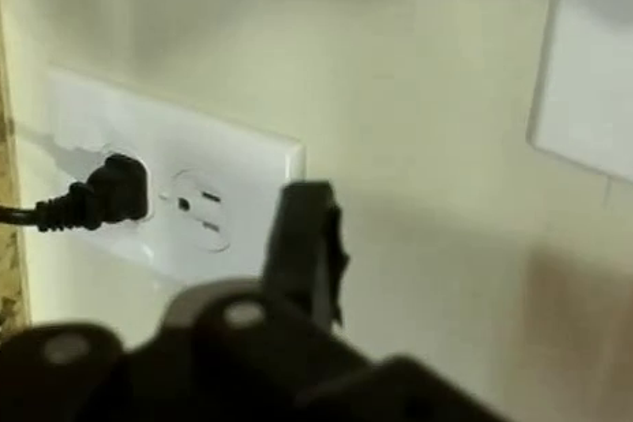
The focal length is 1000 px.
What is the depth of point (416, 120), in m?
0.326
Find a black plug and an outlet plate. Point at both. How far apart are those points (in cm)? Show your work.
Black plug: pixel (104, 200), depth ~ 39.0 cm
Outlet plate: pixel (225, 165), depth ~ 37.6 cm
Offset across the image ~ 5.2 cm
Depth offset = 39.0 - 37.6 = 1.4 cm
Total distance = sqrt(offset across the image**2 + depth offset**2) = sqrt(5.2**2 + 1.4**2) = 5.4 cm
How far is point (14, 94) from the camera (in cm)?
42.6
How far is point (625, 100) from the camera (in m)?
0.284
